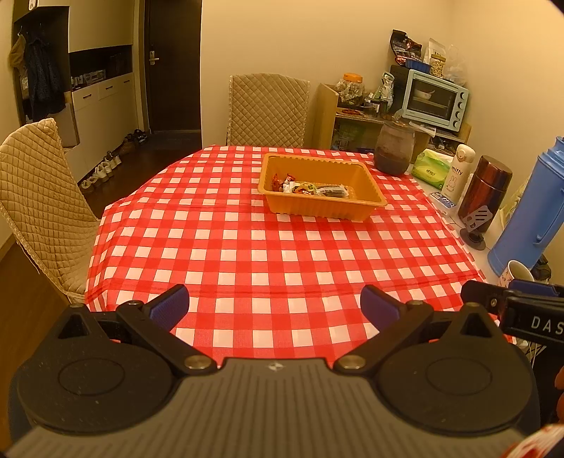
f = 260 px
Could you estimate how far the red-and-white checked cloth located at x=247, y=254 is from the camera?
18.4 in

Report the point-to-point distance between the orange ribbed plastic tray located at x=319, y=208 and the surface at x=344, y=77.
45.1 in

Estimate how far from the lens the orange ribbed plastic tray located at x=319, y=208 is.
21.4 in

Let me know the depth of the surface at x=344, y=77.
51.4 in

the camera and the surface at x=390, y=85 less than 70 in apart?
yes

